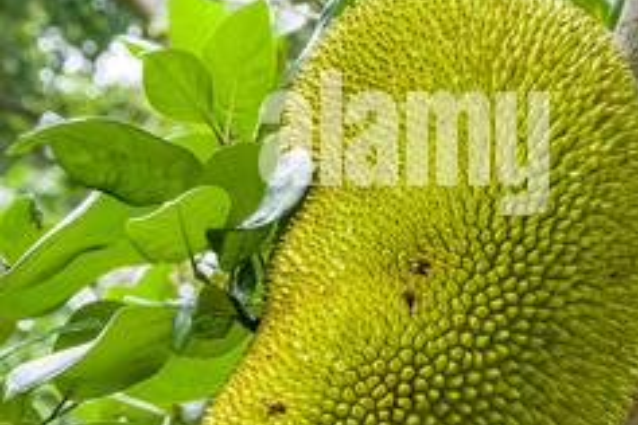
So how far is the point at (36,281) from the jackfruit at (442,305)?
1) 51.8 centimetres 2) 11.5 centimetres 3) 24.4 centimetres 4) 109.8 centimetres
3)
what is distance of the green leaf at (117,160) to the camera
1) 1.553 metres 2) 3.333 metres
1)
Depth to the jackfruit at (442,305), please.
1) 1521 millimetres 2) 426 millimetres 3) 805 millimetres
1)
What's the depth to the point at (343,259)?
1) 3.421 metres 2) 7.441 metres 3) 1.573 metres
3)
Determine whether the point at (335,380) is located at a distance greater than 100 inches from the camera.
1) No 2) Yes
1)
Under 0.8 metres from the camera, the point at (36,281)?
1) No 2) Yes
1)
